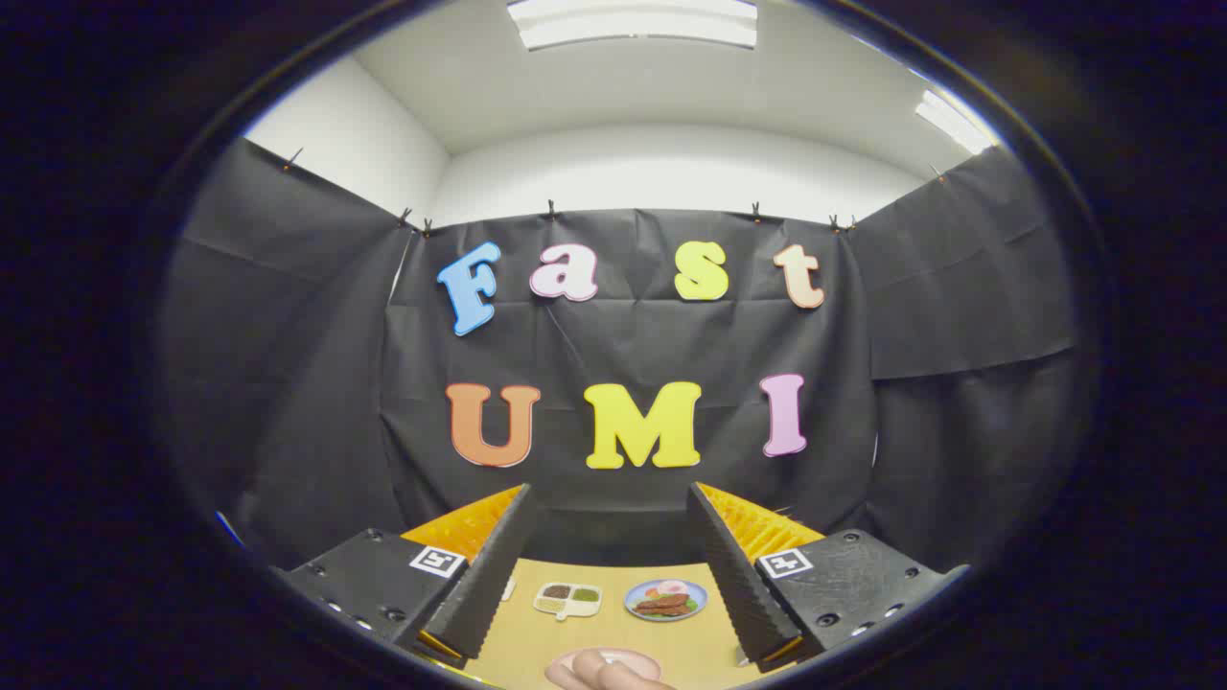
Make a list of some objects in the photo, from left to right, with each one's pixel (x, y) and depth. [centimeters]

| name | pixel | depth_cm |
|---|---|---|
| orange letter U | [467, 400] | 89.1 |
| blue letter F | [472, 274] | 101.2 |
| yellow letter | [669, 419] | 91.8 |
| yellow letter | [701, 277] | 104.6 |
| black curtain | [795, 301] | 102.0 |

